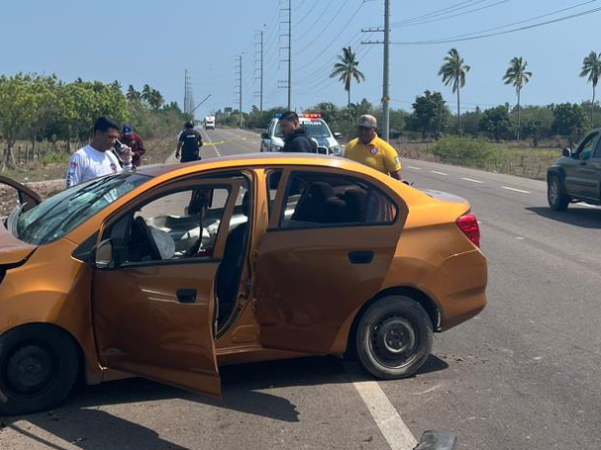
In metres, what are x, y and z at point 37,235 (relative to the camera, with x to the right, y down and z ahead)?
(-1.80, 0.08, 6.24)

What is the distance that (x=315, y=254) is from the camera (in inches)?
256

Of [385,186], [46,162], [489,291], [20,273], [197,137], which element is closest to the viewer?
[20,273]

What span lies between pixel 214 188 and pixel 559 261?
7.55 metres

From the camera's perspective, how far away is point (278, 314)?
6.41 m

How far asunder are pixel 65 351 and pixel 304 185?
205 cm

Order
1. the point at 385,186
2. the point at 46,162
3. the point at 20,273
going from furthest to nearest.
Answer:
the point at 46,162 → the point at 385,186 → the point at 20,273

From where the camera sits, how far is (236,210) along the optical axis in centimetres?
652

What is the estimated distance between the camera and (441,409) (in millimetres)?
6341

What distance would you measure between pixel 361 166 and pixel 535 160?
4642 cm

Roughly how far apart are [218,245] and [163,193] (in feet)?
1.82

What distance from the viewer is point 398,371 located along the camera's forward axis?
275 inches

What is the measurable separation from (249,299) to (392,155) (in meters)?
4.13

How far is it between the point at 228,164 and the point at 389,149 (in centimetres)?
398

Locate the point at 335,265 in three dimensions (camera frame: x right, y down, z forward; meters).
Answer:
(0.23, 0.28, 6.58)

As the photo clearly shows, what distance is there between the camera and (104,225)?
599cm

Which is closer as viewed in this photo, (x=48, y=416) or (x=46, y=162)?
(x=48, y=416)

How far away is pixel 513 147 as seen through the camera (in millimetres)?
73831

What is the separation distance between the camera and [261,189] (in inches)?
252

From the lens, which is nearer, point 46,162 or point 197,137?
point 197,137

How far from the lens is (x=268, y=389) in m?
6.64

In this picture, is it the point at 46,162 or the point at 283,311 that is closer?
the point at 283,311

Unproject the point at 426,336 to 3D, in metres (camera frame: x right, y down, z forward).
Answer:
(0.90, 0.80, 7.03)
